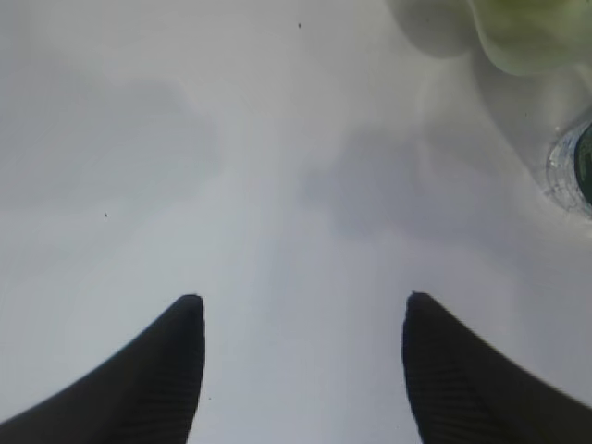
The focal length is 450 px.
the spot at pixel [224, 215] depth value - 24.8 cm
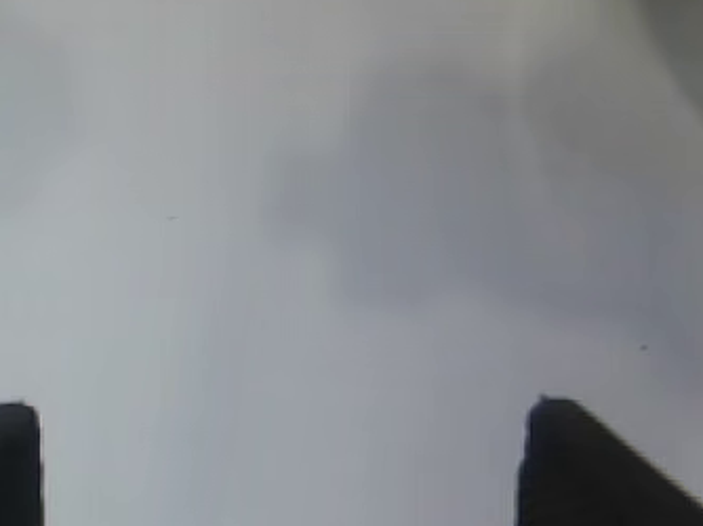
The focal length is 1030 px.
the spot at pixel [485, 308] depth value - 28.0 cm
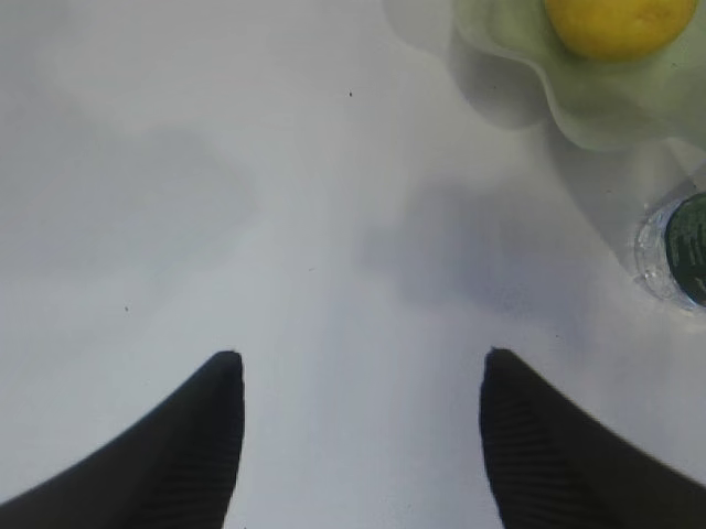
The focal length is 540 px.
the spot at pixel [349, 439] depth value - 24.9 cm
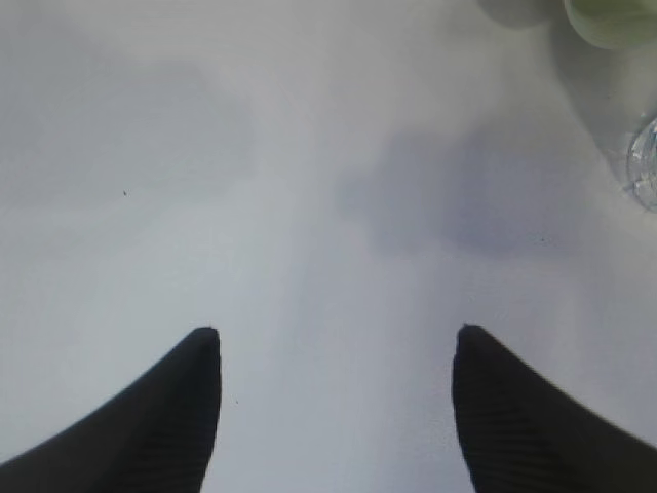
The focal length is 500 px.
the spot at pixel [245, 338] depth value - 25.5 cm
